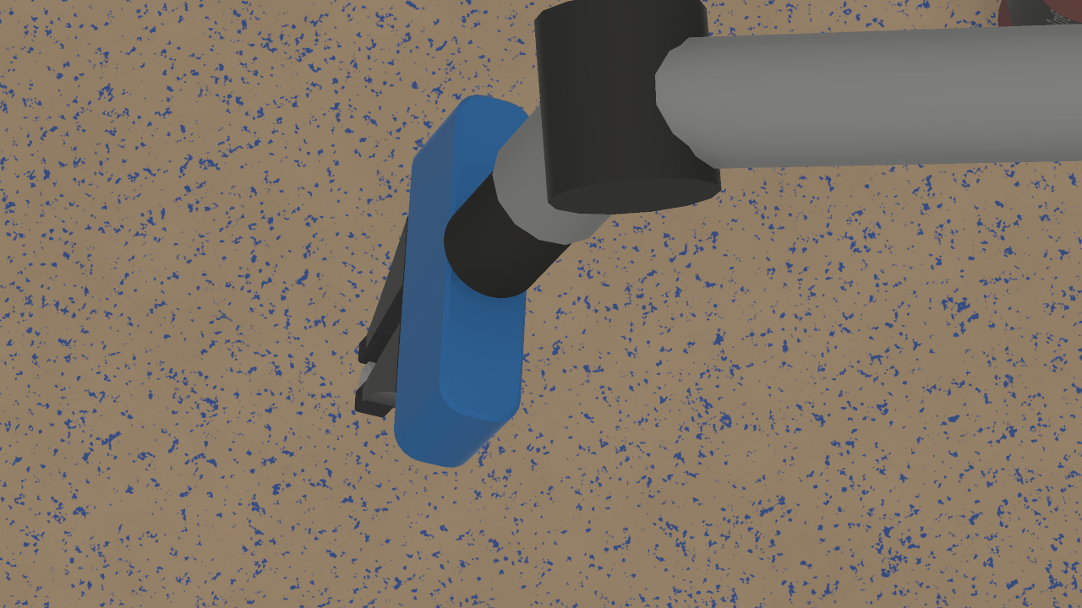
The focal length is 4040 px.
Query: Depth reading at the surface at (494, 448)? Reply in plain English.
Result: 1.84 m or so.
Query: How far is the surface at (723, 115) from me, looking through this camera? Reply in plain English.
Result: 1.46 m or so.
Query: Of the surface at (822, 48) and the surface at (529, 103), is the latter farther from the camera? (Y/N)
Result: Y
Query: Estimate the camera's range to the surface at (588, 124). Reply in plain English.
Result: The camera is 1.47 m from the surface at (588, 124).
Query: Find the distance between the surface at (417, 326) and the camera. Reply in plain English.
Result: Roughly 1.62 m from the viewpoint.
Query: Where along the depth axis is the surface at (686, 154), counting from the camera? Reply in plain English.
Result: Its depth is about 1.47 m.
